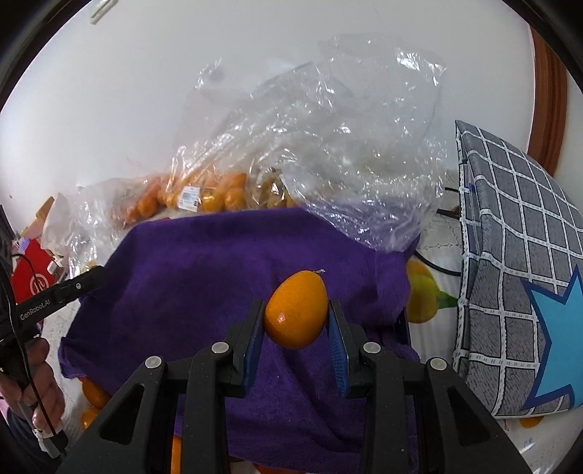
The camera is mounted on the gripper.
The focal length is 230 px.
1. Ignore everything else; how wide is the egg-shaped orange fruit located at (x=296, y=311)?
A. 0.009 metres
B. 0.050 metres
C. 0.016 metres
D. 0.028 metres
D.
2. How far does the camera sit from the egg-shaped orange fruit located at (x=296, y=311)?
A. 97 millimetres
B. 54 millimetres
A.
